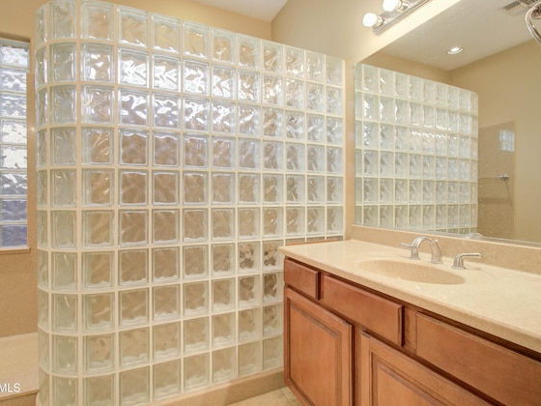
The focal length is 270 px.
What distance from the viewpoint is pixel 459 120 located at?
4.45 feet

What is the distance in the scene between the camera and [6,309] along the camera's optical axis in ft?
6.72

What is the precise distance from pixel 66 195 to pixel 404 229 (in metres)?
1.74

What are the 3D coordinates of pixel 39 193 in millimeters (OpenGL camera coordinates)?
(-1111, 44, -1280)

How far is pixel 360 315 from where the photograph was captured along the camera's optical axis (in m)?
1.02

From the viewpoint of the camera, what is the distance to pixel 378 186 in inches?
69.5

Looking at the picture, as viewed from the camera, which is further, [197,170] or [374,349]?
[197,170]

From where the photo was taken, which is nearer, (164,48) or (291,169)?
(164,48)

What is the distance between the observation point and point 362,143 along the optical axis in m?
1.80

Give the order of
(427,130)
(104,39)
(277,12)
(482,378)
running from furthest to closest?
(277,12), (427,130), (104,39), (482,378)

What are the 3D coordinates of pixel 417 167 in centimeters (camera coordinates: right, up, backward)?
(85, 20, -161)

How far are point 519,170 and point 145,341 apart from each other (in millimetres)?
1836

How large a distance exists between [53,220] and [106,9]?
1012 millimetres

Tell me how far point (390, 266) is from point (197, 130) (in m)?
1.18

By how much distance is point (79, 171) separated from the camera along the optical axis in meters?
1.21

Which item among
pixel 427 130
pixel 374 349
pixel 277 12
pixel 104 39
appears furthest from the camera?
pixel 277 12

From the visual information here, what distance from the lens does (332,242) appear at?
1769 mm

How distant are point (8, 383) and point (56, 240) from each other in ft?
3.35

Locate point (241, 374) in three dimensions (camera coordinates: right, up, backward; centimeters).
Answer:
(-17, -100, -160)

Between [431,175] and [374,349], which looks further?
[431,175]

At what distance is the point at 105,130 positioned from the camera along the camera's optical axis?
4.13 feet

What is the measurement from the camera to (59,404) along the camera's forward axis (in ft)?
4.10

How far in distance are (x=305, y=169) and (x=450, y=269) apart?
2.98ft
